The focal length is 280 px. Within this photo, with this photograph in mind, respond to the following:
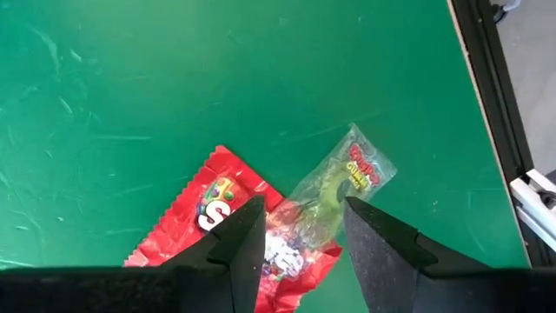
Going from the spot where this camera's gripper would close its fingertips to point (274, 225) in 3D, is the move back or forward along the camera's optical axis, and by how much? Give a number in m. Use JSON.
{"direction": "forward", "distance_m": 0.024}

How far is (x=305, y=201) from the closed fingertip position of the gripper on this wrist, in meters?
0.028

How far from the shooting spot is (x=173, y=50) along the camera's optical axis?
11.9cm

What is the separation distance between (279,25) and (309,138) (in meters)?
0.053

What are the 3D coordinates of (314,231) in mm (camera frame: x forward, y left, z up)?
(138, -17, -36)

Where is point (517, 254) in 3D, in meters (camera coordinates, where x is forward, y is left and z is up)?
(0.179, -0.153, -0.061)

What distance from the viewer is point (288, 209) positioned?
0.136 meters

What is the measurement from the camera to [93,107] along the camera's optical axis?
0.117 meters

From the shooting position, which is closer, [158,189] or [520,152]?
[158,189]

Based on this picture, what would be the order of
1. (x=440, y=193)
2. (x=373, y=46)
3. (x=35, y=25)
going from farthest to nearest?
(x=440, y=193), (x=373, y=46), (x=35, y=25)

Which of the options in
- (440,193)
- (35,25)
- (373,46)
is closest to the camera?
(35,25)

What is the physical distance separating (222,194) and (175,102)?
0.046 metres

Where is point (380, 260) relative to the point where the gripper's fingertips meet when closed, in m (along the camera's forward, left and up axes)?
(-0.034, -0.017, -0.008)

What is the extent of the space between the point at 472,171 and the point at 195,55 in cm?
16.1

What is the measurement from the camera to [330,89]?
13.6 cm

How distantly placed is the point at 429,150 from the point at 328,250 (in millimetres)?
77

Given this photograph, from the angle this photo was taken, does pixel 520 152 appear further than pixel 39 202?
Yes

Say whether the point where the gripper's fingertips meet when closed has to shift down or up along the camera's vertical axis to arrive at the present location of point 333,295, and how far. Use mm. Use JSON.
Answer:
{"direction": "down", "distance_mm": 57}

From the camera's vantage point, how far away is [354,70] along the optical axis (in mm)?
136

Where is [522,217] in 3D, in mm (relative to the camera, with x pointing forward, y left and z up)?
(172, -149, -36)

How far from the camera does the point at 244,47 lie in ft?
0.409

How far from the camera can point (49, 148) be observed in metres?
0.117

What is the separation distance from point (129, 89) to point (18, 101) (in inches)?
1.65

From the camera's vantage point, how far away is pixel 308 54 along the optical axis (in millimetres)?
131

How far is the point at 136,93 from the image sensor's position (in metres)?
0.119

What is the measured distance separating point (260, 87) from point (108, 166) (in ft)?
0.248
